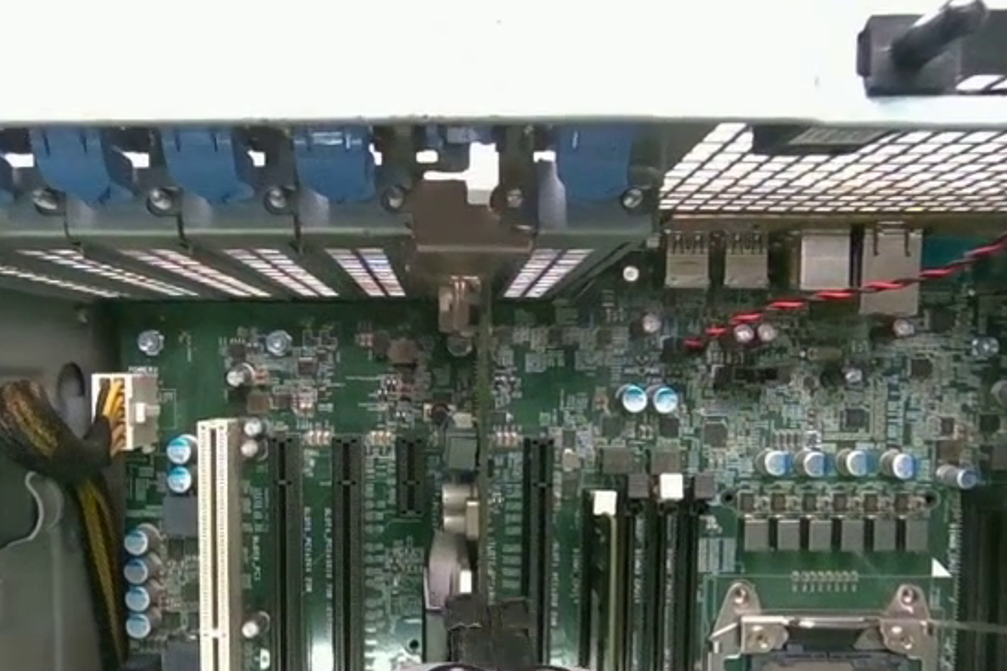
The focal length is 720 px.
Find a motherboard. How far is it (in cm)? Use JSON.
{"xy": [723, 510], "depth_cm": 23.7}
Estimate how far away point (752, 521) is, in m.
0.231
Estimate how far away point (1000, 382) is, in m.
0.235
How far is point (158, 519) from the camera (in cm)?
23.8
